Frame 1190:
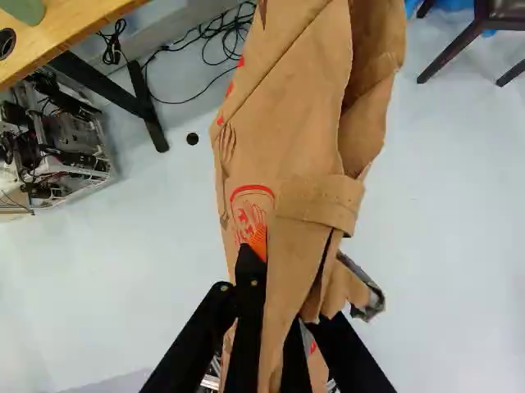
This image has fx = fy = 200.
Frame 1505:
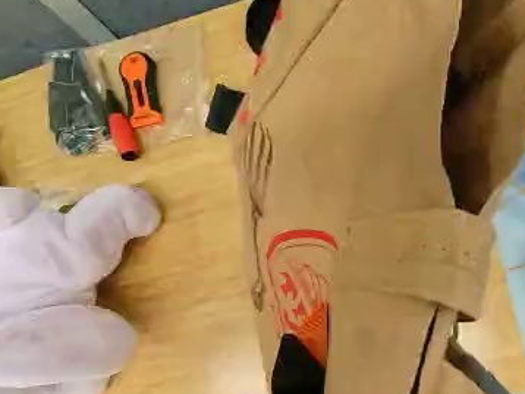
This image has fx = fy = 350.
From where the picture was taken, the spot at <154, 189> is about 0.54 meters away.
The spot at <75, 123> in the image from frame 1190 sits 1.00 meters from the camera.
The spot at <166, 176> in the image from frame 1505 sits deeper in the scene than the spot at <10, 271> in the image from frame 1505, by 0.12 meters.
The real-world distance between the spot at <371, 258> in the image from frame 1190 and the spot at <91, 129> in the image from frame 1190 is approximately 1.71 meters.
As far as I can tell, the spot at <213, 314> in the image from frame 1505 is 0.47 meters from the camera.
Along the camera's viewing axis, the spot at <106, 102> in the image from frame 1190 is 1.20 meters out.
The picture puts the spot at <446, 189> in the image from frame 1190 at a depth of 1.01 meters.
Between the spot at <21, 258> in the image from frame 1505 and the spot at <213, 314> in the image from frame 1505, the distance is 0.21 meters.
